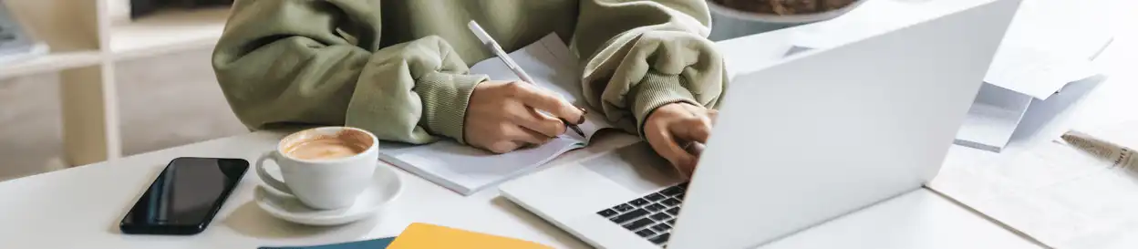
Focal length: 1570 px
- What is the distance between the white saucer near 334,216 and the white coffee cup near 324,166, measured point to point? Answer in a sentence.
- In the real scene, the white saucer near 334,216 and the white coffee cup near 324,166 are separated by 5.2 cm, point to point.
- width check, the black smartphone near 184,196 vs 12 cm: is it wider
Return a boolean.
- False
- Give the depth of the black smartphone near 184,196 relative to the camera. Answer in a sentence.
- In this image, the depth of the black smartphone near 184,196 is roughly 148.4 cm.
